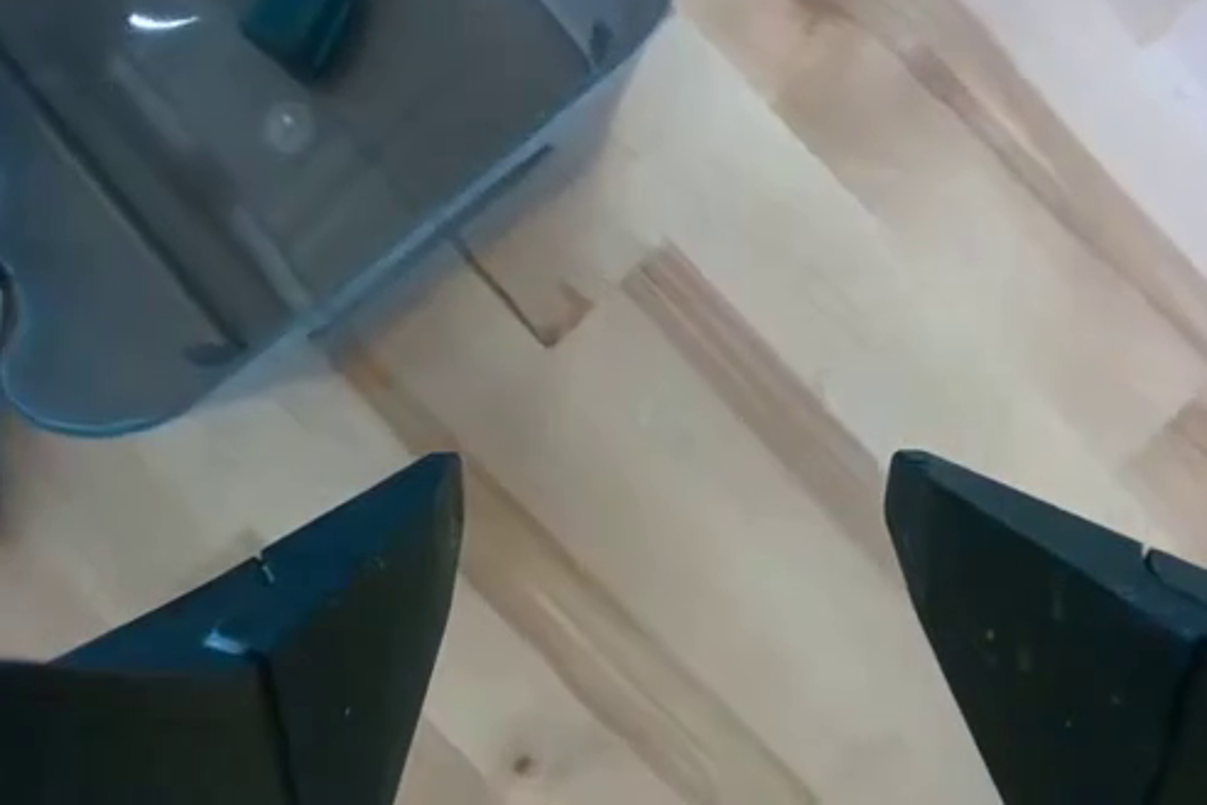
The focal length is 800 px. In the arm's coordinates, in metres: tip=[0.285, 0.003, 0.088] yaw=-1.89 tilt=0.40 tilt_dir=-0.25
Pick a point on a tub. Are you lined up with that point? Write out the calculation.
Tub: at (207, 168)
Going straight down, the gripper lands at: (672, 451)
Error right in the image ≈ -0.123 m
Error up in the image ≈ 0.074 m
Image right, in the arm's axes = (cos(yaw), sin(yaw)) = (cos(-1.89), sin(-1.89)) = (-0.314, -0.949)
Image up, in the arm's axes = (-sin(yaw), cos(yaw)) = (0.949, -0.314)
Move = error right * image right + error up * image up = -0.123 * (-0.314, -0.949) + 0.074 * (0.949, -0.314) = (0.109, 0.093) m
New position = tip + move = (0.285, 0.003) + (0.109, 0.093) = (0.394, 0.096) m
Length of the move = sqrt(0.109^2 + 0.093^2) = 0.143 m
Lined up (within 0.02 m)? 0.143 >= 0.02, so no
